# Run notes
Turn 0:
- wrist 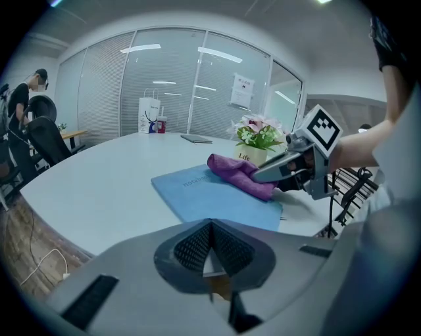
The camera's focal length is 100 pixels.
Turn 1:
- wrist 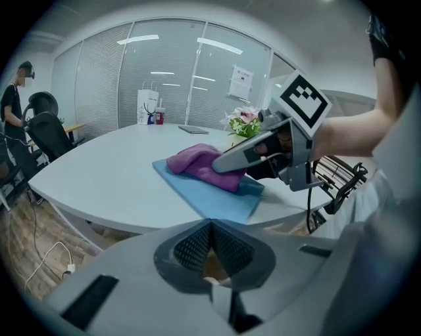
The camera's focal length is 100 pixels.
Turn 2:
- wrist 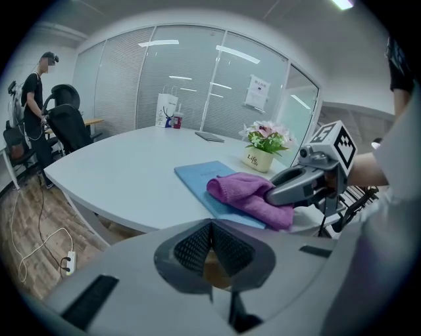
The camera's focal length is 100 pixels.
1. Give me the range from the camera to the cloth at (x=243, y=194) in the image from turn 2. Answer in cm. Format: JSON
{"estimate_cm": 14.4}
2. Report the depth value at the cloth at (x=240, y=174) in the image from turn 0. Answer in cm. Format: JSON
{"estimate_cm": 19.6}
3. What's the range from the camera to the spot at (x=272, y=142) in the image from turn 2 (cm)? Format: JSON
{"estimate_cm": 30.3}
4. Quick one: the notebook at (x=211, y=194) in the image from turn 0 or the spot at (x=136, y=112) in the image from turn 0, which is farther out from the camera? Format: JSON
{"estimate": "spot at (x=136, y=112) in the image from turn 0"}
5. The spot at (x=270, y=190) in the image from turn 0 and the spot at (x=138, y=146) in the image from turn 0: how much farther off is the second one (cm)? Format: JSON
{"estimate_cm": 19.3}
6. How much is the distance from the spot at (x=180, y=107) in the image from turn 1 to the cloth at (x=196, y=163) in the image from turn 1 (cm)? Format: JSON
{"estimate_cm": 144.0}
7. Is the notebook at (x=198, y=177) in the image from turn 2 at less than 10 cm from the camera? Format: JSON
{"estimate": false}
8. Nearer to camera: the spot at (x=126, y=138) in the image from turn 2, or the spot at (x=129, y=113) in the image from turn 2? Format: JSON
{"estimate": "spot at (x=126, y=138) in the image from turn 2"}
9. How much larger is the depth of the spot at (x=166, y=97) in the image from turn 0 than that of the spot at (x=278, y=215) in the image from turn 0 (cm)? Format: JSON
{"estimate_cm": 99.5}
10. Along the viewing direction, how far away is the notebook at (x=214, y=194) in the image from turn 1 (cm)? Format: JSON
{"estimate_cm": 16.5}
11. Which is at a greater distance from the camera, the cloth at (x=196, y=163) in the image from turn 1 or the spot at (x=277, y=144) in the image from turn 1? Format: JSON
{"estimate": "cloth at (x=196, y=163) in the image from turn 1"}
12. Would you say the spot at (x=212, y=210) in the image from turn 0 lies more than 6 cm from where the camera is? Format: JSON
{"estimate": true}
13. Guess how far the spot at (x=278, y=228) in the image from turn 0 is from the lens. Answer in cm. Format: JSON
{"estimate_cm": 12.4}
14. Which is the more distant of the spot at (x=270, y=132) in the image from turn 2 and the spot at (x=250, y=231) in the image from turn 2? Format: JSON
{"estimate": "spot at (x=270, y=132) in the image from turn 2"}
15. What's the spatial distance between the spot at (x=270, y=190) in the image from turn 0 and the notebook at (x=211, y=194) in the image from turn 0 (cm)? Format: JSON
{"estimate_cm": 11.3}
